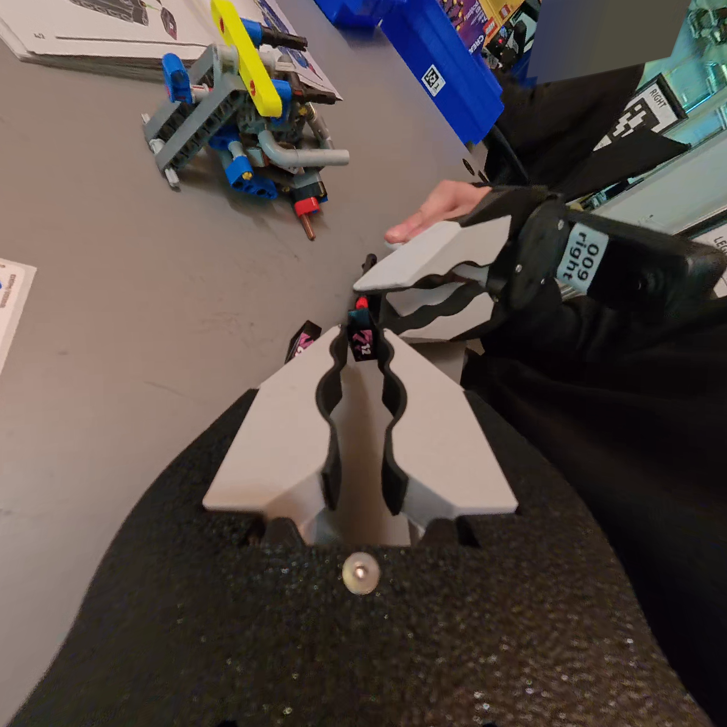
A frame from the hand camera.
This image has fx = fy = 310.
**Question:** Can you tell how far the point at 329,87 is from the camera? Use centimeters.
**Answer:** roughly 29.9cm

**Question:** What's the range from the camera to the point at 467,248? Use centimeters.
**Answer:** roughly 17.0cm

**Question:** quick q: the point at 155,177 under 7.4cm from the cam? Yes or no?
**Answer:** no

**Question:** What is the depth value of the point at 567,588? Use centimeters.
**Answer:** roughly 5.2cm

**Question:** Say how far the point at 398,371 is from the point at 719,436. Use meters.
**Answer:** roughly 0.228m

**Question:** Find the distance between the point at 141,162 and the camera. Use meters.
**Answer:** roughly 0.145m

